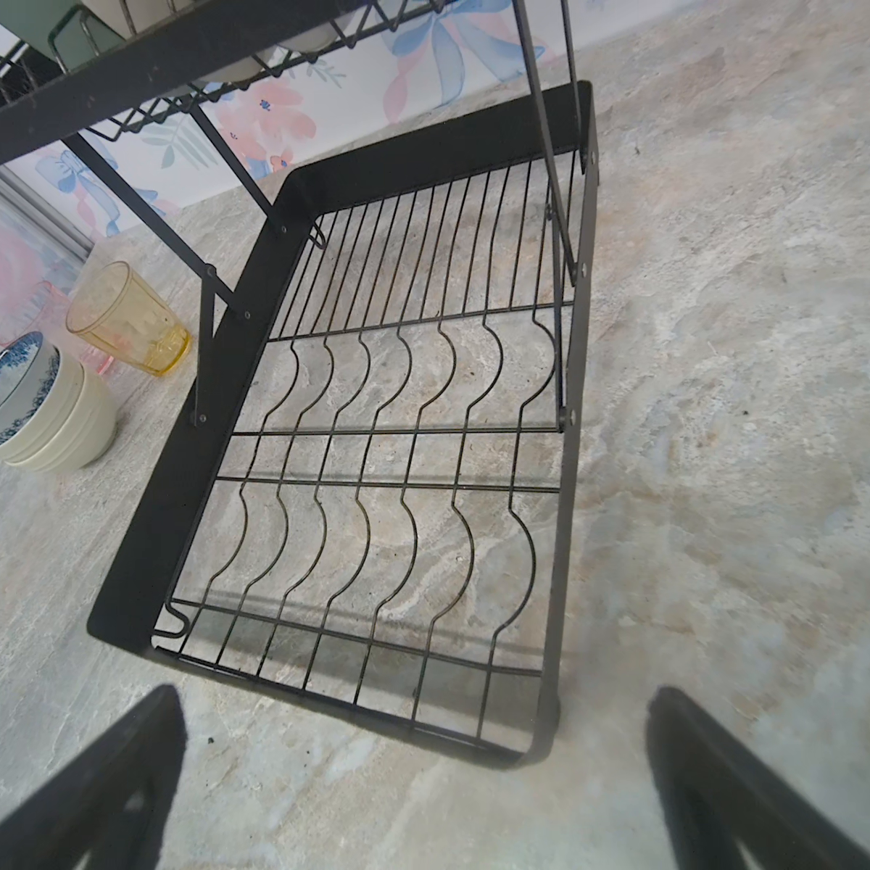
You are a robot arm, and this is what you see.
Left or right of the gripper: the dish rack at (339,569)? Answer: Left.
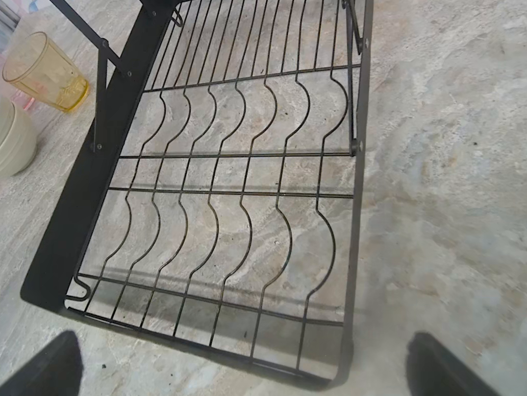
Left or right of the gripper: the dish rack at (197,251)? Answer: Left.
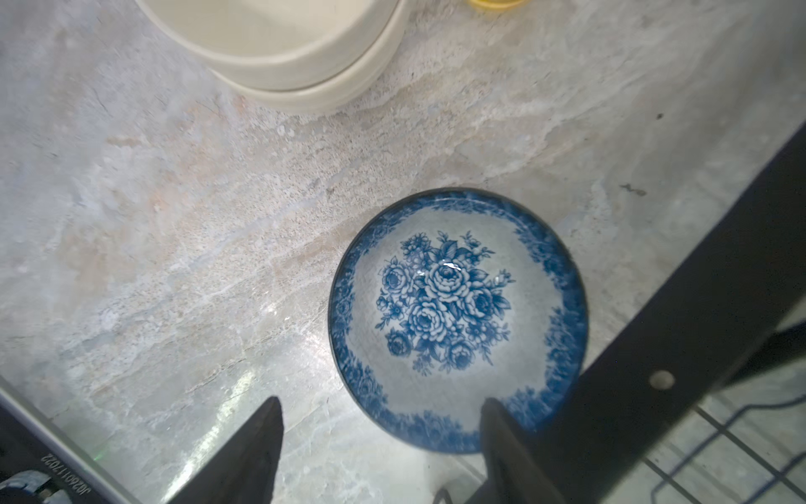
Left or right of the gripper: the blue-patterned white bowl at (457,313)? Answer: Right.
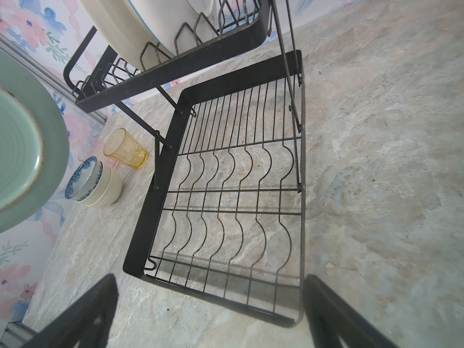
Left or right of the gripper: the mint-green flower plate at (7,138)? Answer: Left.
